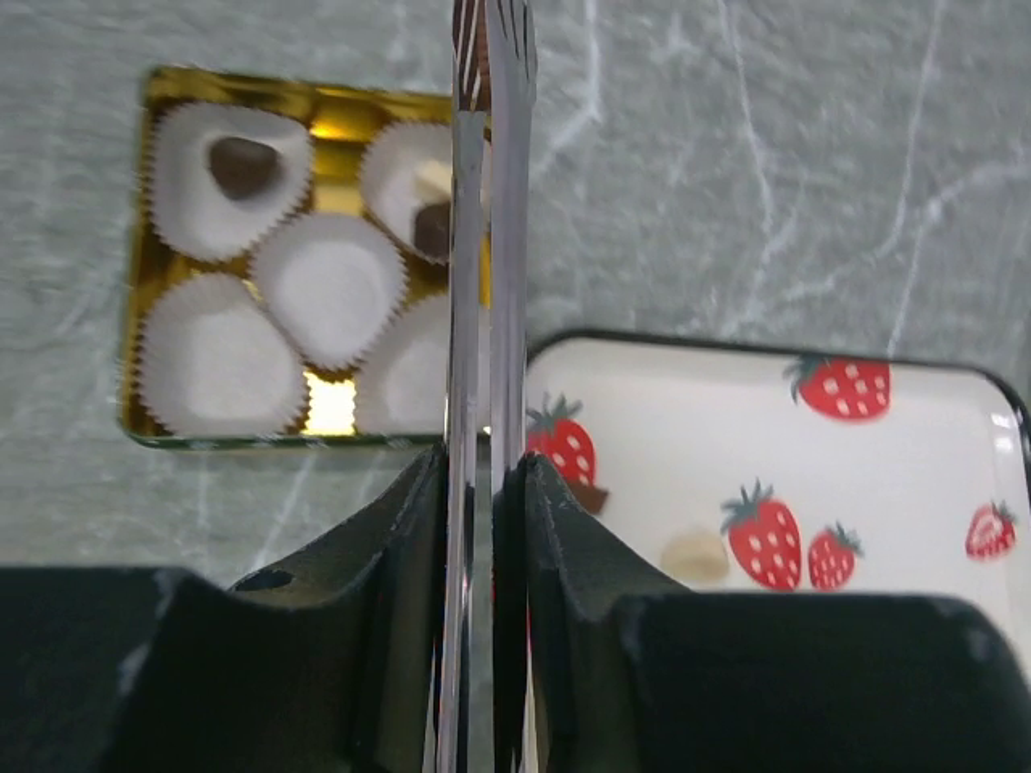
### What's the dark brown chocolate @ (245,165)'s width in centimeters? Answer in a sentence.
I'd say 3.3 cm.

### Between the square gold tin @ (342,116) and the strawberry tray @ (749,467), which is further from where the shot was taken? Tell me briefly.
Looks like the strawberry tray.

